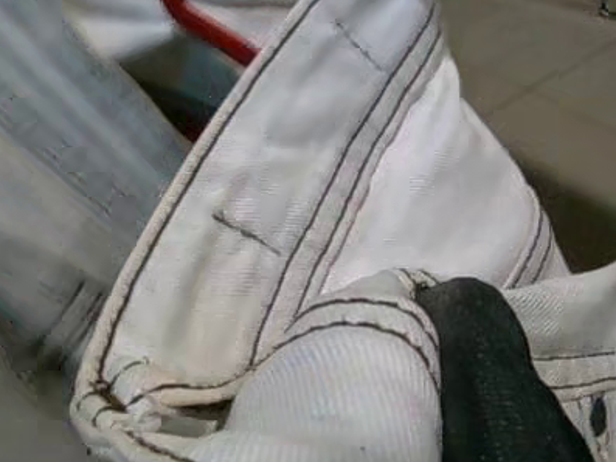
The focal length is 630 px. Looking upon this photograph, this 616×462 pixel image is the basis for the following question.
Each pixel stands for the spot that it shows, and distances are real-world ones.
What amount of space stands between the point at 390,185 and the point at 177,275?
5.2 centimetres

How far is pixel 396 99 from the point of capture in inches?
5.34

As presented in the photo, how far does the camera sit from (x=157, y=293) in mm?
92

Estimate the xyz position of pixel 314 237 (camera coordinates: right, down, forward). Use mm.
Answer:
(1, 1, 115)

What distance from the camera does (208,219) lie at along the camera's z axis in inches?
4.00

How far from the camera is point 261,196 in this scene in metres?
0.109

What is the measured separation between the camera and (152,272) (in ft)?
0.307

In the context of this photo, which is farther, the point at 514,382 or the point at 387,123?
the point at 387,123

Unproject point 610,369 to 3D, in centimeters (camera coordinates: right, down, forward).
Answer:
(6.1, 2.8, 11.9)

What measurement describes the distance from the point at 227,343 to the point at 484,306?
4.1 cm

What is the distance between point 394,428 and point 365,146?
0.078m

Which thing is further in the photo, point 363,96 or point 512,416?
point 363,96

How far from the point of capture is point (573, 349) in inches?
4.48

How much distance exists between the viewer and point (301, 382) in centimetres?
6.5

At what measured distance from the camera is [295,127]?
11.6 centimetres

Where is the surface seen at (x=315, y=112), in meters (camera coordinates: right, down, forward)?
(0.002, -0.022, 0.120)

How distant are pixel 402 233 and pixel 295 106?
3.2 cm

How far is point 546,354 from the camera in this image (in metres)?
0.110

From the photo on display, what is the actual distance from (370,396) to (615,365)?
0.081 metres

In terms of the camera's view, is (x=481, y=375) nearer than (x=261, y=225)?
Yes

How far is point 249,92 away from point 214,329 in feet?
0.136
